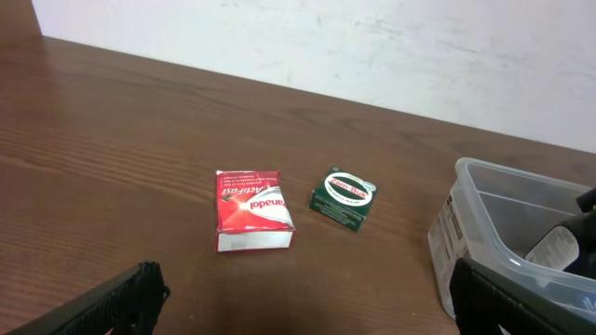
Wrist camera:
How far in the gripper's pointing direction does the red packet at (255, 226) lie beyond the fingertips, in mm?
The red packet at (255, 226): 146 mm.

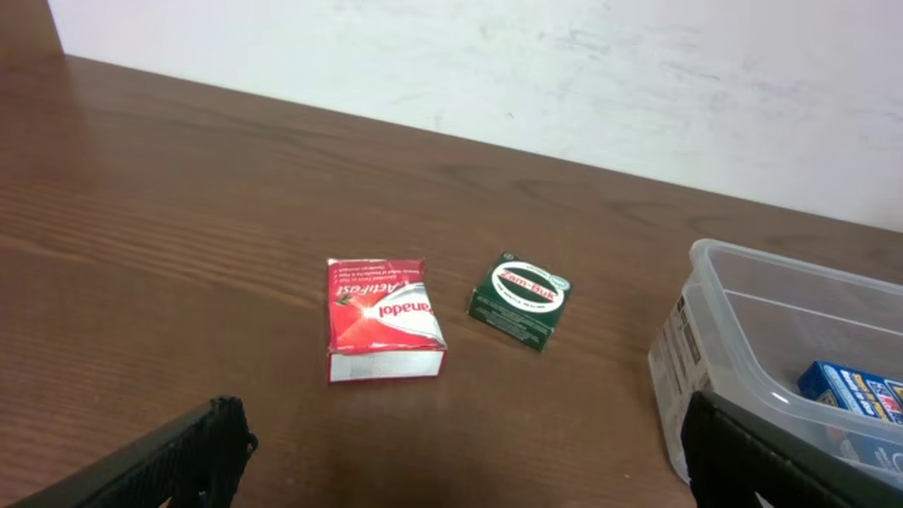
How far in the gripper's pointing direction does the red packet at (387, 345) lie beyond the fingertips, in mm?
The red packet at (387, 345): 146 mm.

